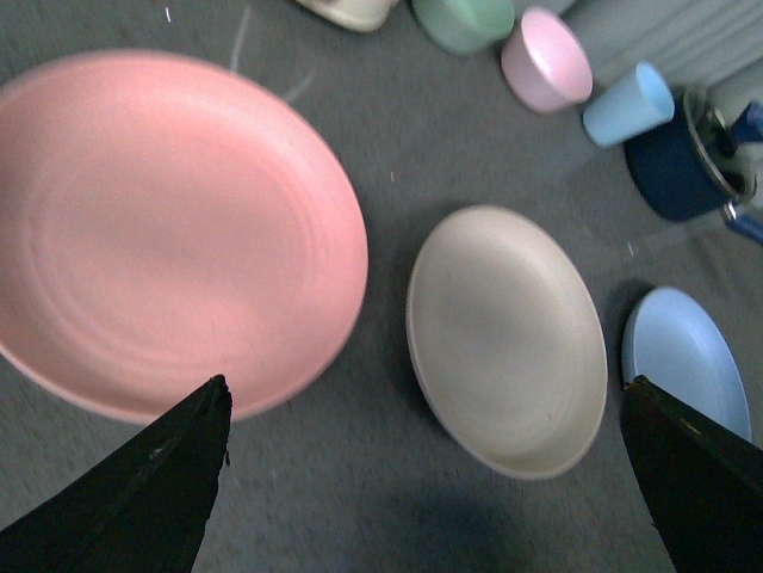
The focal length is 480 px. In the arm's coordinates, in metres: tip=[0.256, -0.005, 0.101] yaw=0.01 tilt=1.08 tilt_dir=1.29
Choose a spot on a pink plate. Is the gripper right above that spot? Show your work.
Pink plate: at (184, 232)
Where the gripper would land: (213, 480)
Offset right in the image: about -0.045 m
Offset up in the image: about 0.139 m
Image right, in the arm's axes = (cos(yaw), sin(yaw)) = (cos(0.01), sin(0.01)) = (1.000, 0.010)
Image up, in the arm's axes = (-sin(yaw), cos(yaw)) = (-0.010, 1.000)
Move = offset right * image right + offset up * image up = -0.045 * (1.000, 0.010) + 0.139 * (-0.010, 1.000) = (-0.046, 0.139) m
Goal = tip + move = (0.256, -0.005) + (-0.046, 0.139) = (0.210, 0.134) m
Length of the move = sqrt((-0.046)^2 + 0.139^2) = 0.146 m
Lined up (within 0.02 m)? 0.146 >= 0.02, so no
